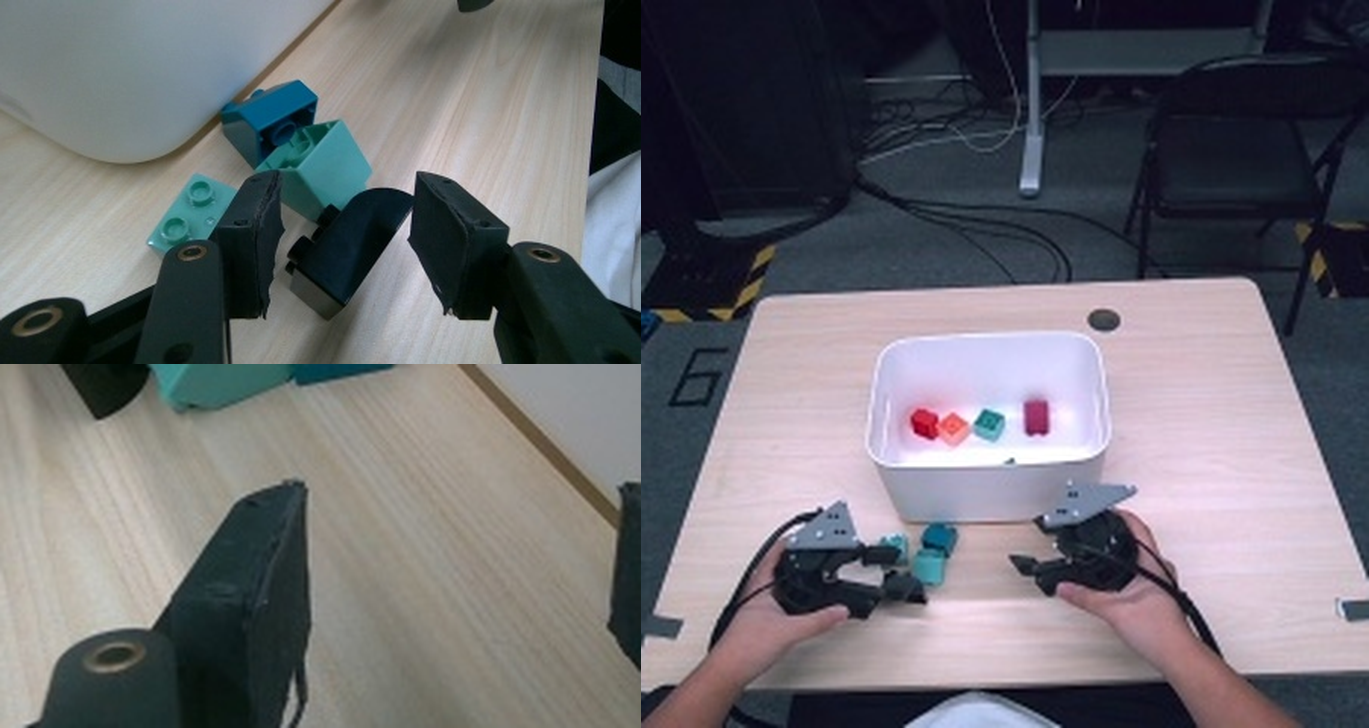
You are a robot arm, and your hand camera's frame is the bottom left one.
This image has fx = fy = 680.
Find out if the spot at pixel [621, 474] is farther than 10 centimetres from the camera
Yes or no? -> yes
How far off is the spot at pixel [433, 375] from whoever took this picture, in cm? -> about 19.0 centimetres
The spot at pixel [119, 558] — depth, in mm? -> about 175 millimetres
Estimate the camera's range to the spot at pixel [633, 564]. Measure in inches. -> about 3.4 inches
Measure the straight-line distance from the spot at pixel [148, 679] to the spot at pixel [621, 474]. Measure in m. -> about 0.113 metres
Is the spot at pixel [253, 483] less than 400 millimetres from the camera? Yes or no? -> yes
